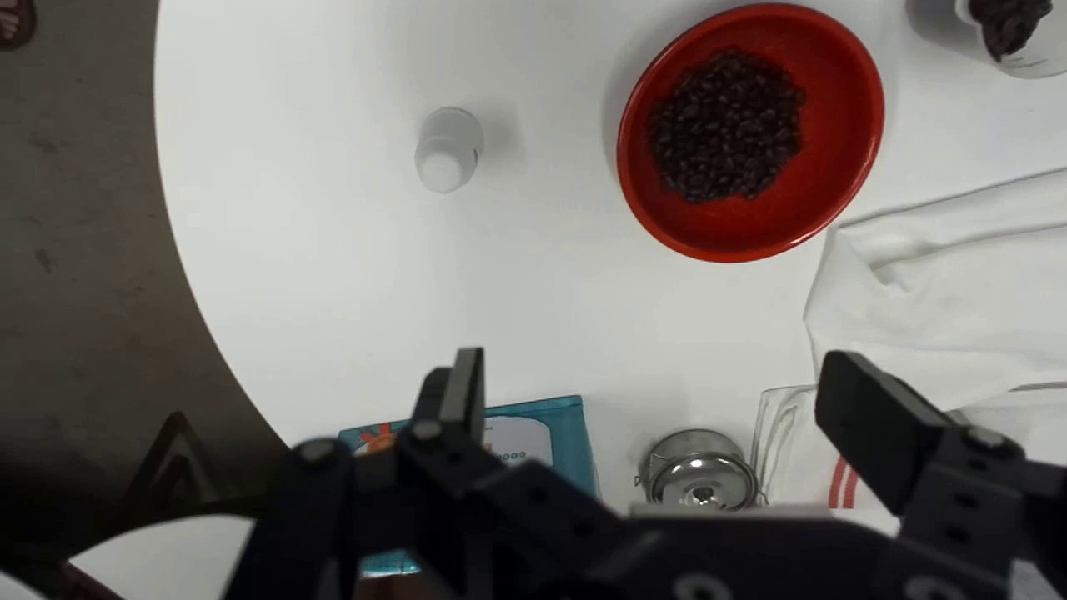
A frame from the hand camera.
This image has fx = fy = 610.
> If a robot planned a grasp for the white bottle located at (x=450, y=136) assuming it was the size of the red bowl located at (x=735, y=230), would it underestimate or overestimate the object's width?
overestimate
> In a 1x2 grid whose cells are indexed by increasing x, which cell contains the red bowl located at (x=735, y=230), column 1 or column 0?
column 1
